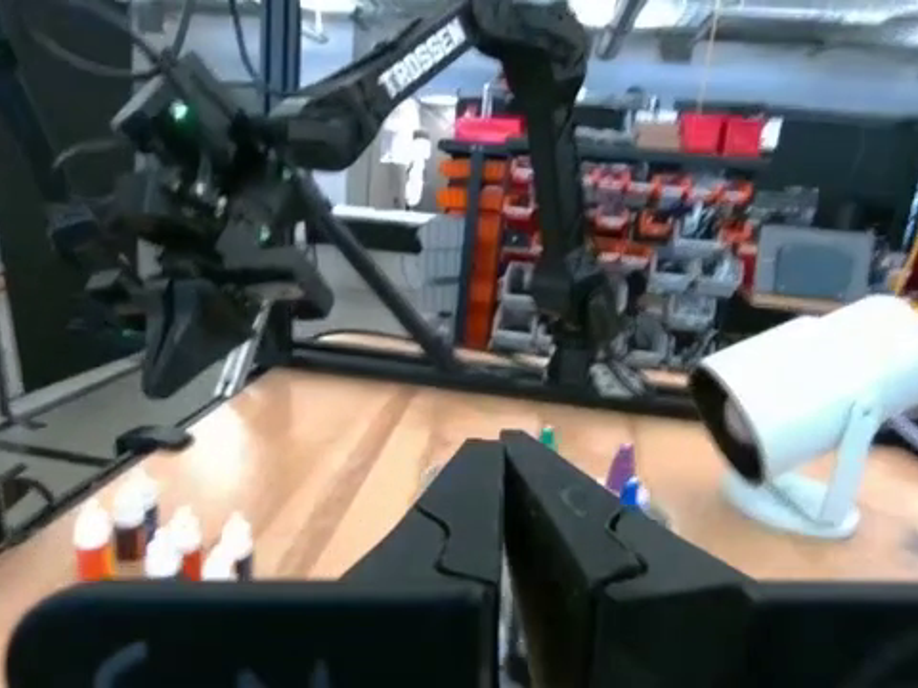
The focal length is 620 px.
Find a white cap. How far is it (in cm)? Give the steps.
Pixel: (94, 526)
Edge pixels: (90, 548), (97, 501)
Size in the image = sqrt((97 - 90)**2 + (548 - 501)**2) = 48 px
Physical size ~ 2.6 cm
Distance = focal length * physical size / size in the image = 620 * 2.6 / 48 = 33.6 cm
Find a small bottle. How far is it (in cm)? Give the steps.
Pixel: (127, 503)
Edge pixels: (126, 486), (132, 560)
Size in the image = sqrt((132 - 126)**2 + (560 - 486)**2) = 74 px
Physical size ~ 4.6 cm
Distance = focal length * physical size / size in the image = 620 * 4.6 / 74 = 38.5 cm
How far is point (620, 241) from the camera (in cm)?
220.6
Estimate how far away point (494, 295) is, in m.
2.502
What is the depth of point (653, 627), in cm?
4.7
